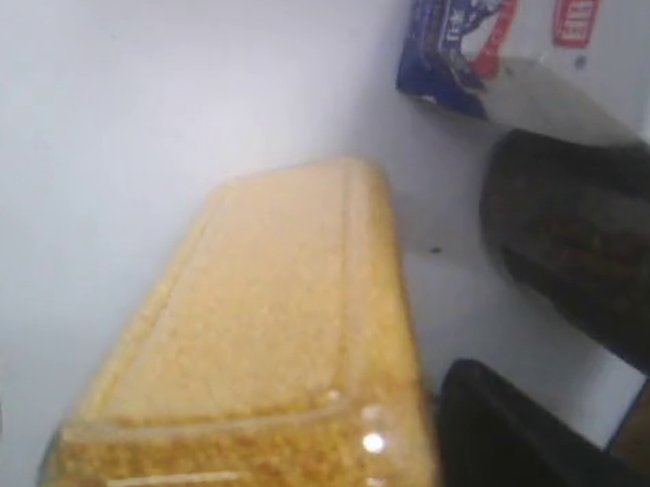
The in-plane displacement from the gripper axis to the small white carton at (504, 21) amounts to 0.060 m right and 0.067 m up.
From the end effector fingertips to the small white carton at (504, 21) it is 0.103 m.
